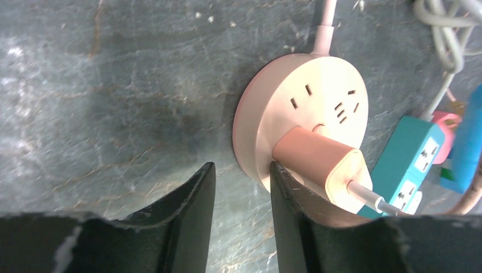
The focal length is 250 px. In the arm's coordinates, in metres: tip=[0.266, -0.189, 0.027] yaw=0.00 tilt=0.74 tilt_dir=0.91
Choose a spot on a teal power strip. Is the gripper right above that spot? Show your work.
Teal power strip: at (406, 160)
Spot straight below the gripper: (226, 156)
Gap right in the image: about 0.188 m
Gap up in the image: about -0.036 m
Image right, in the arm's axes = (cos(yaw), sin(yaw)) = (cos(0.00), sin(0.00)) = (1.000, 0.000)
Image up, in the arm's axes = (-sin(yaw), cos(yaw)) = (0.000, 1.000)
Move = gap right * image right + gap up * image up = 0.188 * (1.000, 0.000) + (-0.036) * (0.000, 1.000) = (0.188, -0.036) m
New position = tip + move = (0.266, -0.189) + (0.188, -0.036) = (0.454, -0.225) m
Length of the move = sqrt(0.188^2 + (-0.036)^2) = 0.191 m
Lined up (within 0.02 m)? 0.191 >= 0.02, so no
